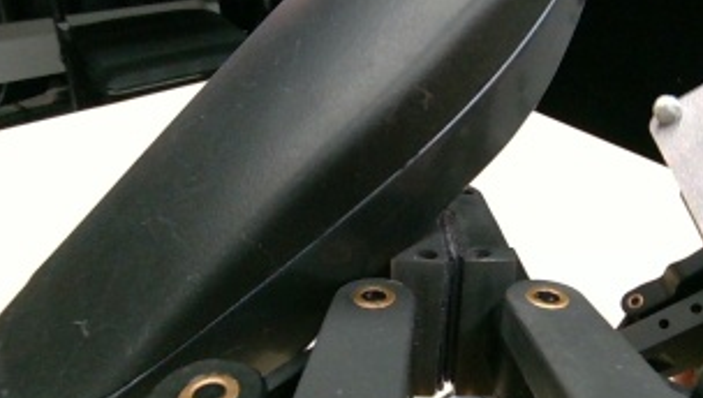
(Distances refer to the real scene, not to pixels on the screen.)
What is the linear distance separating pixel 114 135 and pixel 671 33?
86.0 centimetres

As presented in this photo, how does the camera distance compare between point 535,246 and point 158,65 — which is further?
point 158,65

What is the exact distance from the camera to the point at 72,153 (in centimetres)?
38.9

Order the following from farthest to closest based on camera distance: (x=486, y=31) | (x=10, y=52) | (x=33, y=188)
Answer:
1. (x=10, y=52)
2. (x=33, y=188)
3. (x=486, y=31)

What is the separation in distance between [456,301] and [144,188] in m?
0.058

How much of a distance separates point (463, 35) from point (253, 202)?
42 mm

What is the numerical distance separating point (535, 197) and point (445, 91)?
28.8 cm

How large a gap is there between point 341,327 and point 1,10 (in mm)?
1947

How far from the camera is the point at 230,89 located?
0.305 ft

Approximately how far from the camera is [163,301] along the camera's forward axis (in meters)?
0.081

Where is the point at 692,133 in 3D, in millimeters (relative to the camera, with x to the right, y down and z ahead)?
(72, -14, 99)

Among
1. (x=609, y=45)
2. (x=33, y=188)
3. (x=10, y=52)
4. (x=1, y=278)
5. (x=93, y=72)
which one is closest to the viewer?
(x=1, y=278)

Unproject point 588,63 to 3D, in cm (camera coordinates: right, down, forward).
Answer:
(46.0, -26.3, 94.5)

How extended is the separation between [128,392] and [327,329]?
36 mm

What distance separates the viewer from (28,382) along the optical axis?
3.40 inches

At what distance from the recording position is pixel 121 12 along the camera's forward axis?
1.492m

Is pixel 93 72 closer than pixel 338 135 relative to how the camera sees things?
No

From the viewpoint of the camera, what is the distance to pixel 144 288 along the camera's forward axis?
0.084m

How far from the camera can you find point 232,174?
0.277 ft

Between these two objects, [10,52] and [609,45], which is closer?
[609,45]

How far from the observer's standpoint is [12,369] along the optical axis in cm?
8.9

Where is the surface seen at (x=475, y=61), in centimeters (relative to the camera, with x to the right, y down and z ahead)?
(2.0, -2.2, 7.9)

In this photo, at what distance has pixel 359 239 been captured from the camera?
0.083 meters
